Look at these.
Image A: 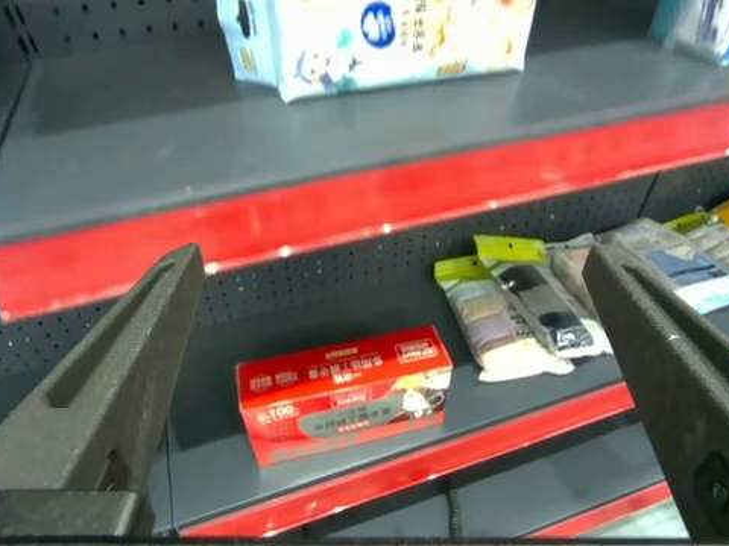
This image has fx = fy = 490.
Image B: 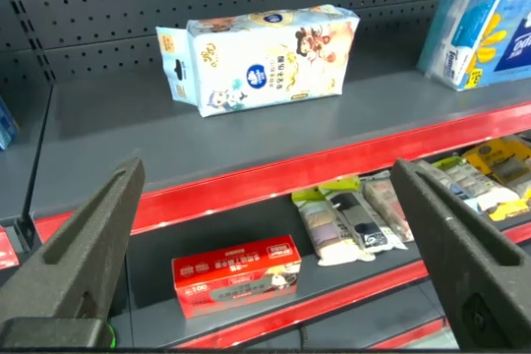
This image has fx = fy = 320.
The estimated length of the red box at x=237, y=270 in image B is 23.2cm.
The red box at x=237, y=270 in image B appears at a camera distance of 57.4cm.
